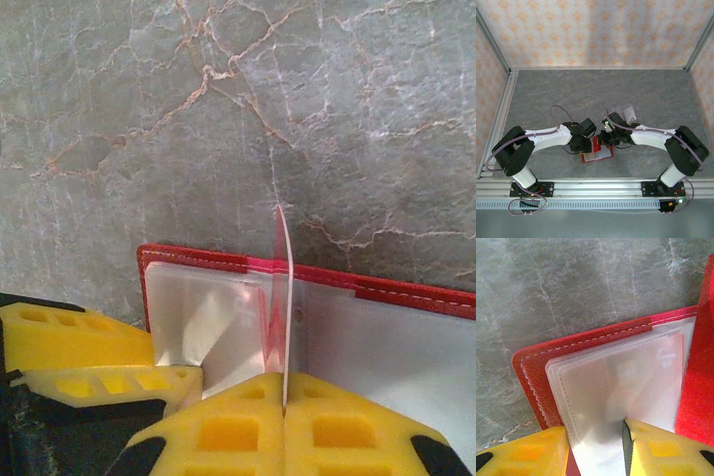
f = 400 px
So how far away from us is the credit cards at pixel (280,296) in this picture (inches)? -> 5 in.
